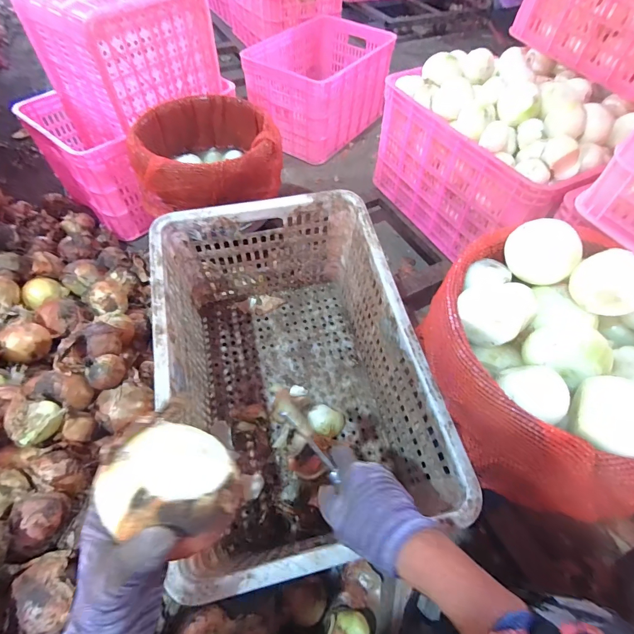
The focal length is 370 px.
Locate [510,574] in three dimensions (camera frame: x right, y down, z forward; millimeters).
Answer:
(341, 455, 645)

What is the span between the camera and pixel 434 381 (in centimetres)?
47.0

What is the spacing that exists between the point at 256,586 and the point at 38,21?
49.98 inches

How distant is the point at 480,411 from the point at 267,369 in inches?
18.46

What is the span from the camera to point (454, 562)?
29.4 cm

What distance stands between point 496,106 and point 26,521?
107.8 cm

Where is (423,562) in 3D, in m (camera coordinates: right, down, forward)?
(0.086, 0.198, 0.295)

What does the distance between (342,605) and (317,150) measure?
4.331 ft

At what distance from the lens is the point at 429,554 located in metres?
0.298

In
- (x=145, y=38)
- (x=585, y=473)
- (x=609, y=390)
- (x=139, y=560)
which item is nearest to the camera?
(x=139, y=560)

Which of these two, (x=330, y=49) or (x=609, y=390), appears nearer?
(x=609, y=390)

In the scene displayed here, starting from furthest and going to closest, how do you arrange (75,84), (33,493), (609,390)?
(75,84)
(33,493)
(609,390)

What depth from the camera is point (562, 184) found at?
67.5 centimetres

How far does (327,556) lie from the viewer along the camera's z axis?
38.9 cm

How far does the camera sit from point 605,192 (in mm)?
548

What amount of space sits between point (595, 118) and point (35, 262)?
1.229m

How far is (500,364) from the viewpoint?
0.415 metres

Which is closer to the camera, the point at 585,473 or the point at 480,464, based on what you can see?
the point at 585,473

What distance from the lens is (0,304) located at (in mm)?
782

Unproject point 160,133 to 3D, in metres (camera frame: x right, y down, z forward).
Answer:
(-0.383, -0.446, 0.891)

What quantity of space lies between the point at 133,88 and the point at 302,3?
36.93 inches

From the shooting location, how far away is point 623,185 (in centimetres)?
51.9

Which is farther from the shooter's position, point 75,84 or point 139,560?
point 75,84
